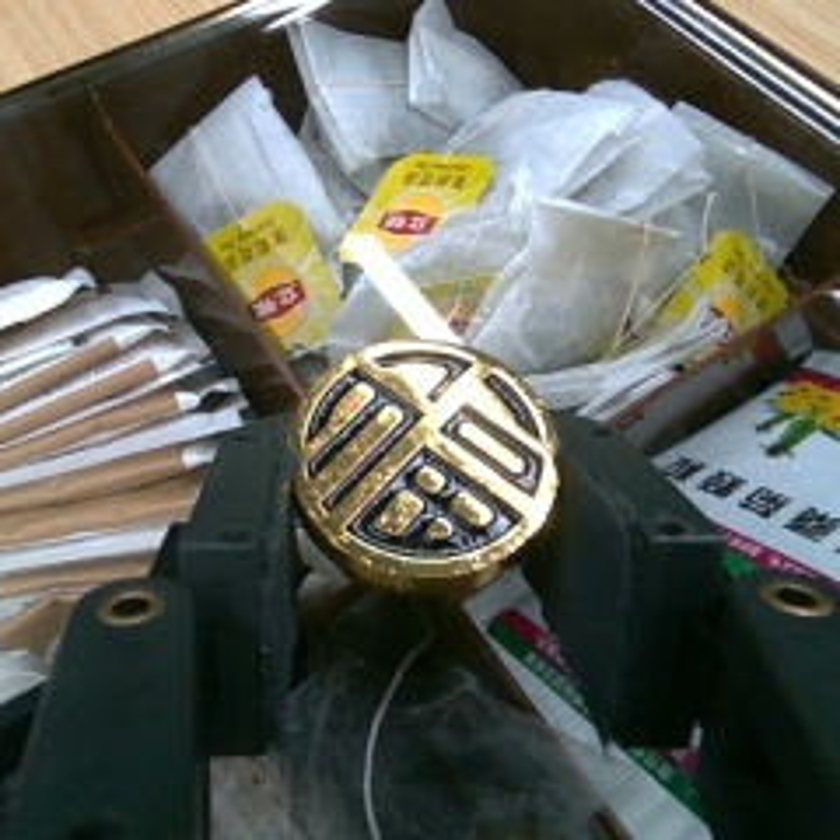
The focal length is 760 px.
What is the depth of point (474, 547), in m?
0.087
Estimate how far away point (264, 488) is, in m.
0.083
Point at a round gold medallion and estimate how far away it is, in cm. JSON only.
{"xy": [425, 435], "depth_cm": 9.4}
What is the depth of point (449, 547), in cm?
8.7
